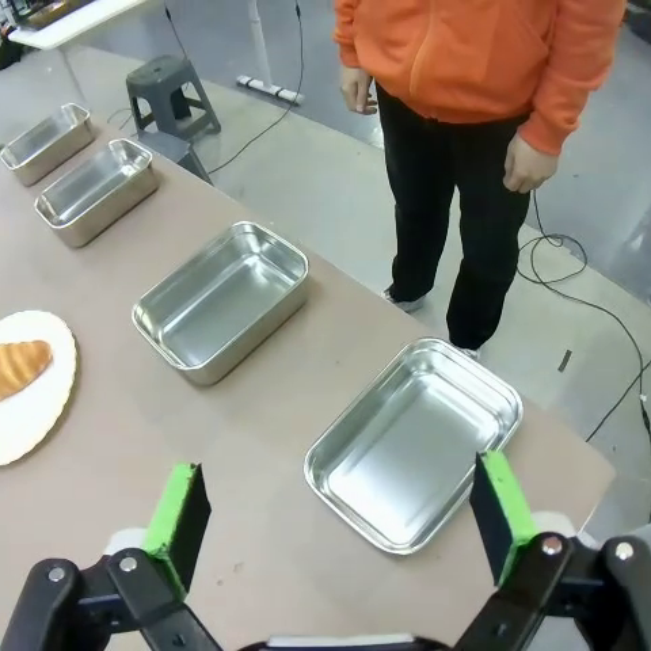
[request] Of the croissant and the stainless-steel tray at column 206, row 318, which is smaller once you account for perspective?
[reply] The croissant
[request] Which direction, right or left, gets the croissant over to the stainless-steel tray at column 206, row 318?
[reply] Right
